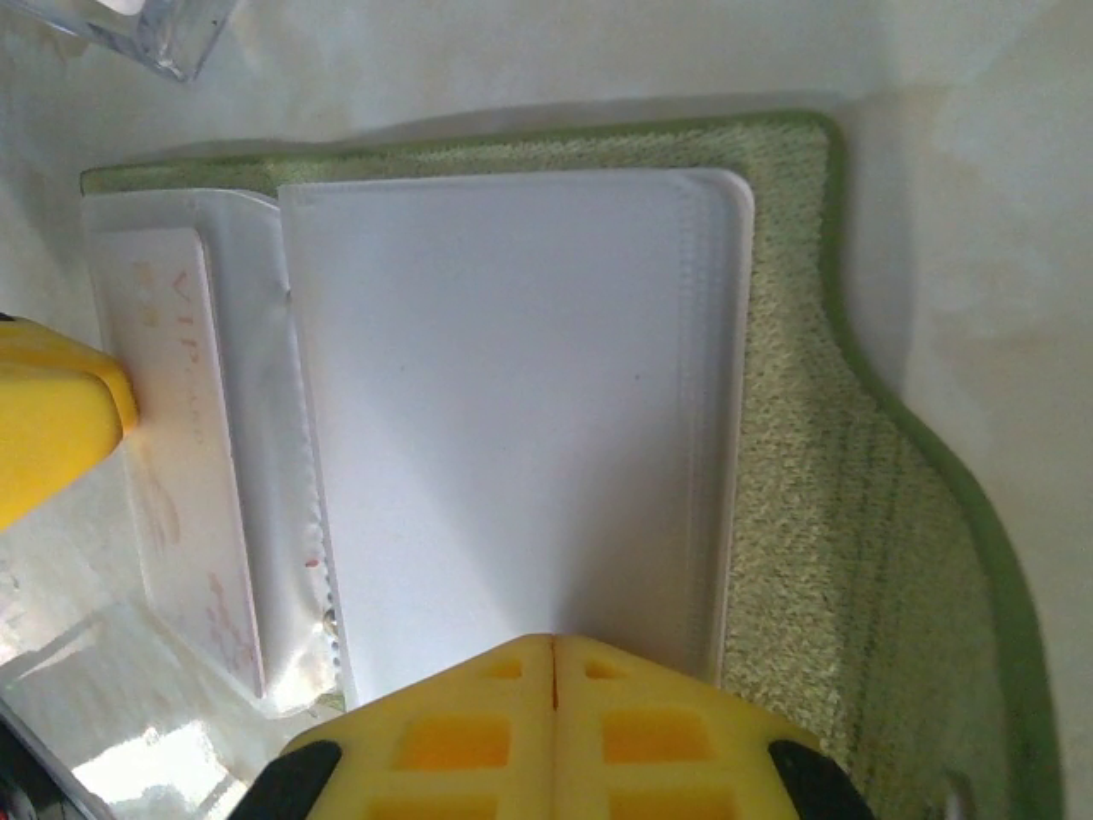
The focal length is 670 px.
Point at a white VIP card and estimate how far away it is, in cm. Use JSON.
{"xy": [149, 274], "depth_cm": 11.7}
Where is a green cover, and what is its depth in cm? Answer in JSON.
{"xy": [882, 619], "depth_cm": 7.1}
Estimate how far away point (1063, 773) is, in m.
0.065
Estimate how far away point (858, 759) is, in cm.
7.6
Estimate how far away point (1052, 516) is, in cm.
6.1
